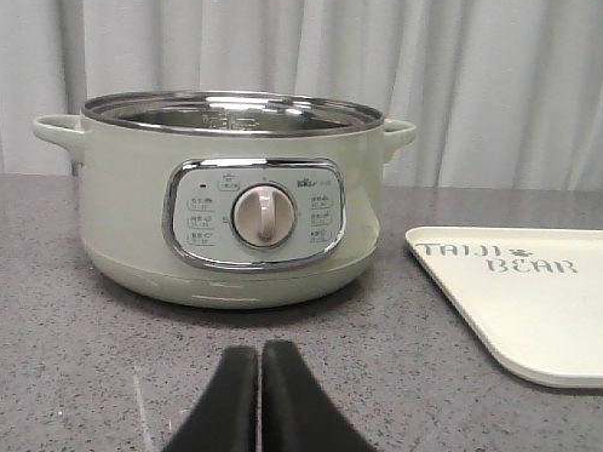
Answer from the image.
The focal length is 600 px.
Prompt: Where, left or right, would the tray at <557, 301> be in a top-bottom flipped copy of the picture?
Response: Right

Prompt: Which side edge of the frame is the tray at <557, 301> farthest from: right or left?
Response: Left

